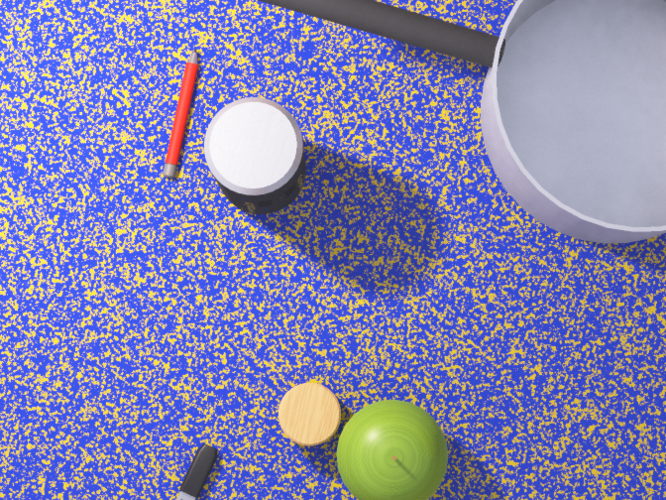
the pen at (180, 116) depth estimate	1159 mm.
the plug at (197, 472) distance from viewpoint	1134 mm.
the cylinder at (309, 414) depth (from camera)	1117 mm.
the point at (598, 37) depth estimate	1169 mm.
